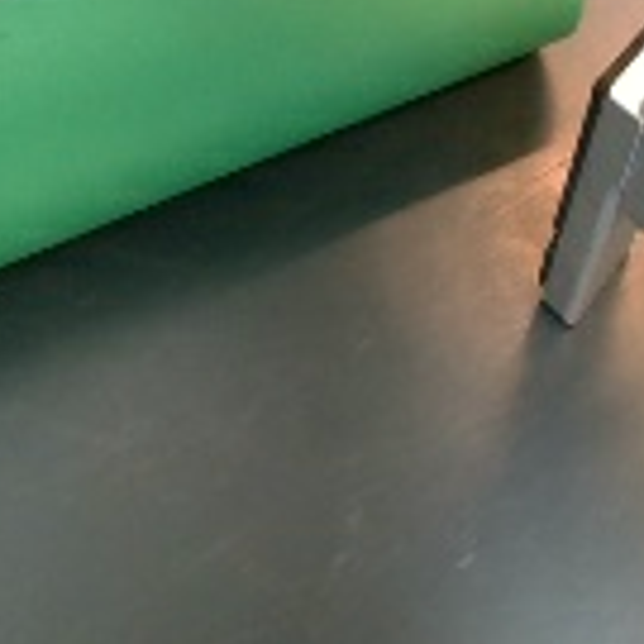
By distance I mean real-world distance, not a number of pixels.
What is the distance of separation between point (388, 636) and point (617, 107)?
0.066 metres

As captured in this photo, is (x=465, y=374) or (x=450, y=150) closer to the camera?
(x=465, y=374)

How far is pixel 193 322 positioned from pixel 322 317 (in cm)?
2.3

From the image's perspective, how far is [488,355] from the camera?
0.127 meters

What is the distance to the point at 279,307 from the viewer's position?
13.3 centimetres

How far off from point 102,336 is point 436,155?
0.222ft

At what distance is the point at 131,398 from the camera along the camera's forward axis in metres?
0.128

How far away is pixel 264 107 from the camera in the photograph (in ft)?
0.428

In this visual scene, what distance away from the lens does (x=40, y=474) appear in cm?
12.3

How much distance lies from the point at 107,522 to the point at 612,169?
3.47 inches

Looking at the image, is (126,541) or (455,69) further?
(455,69)

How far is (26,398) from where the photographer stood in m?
0.129

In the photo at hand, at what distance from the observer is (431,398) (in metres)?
0.124

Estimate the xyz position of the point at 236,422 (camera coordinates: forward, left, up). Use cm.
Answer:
(12.5, 1.4, -1.2)

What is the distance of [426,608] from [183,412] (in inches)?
1.80

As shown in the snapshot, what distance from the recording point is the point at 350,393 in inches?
4.94

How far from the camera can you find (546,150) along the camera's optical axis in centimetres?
14.5

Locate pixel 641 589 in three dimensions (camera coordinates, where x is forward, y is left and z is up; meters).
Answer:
(0.110, -0.047, -0.029)

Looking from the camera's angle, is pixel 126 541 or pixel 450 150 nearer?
pixel 126 541

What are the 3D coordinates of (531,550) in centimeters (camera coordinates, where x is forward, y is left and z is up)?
(11.3, -3.1, -2.6)

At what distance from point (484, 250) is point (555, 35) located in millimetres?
38
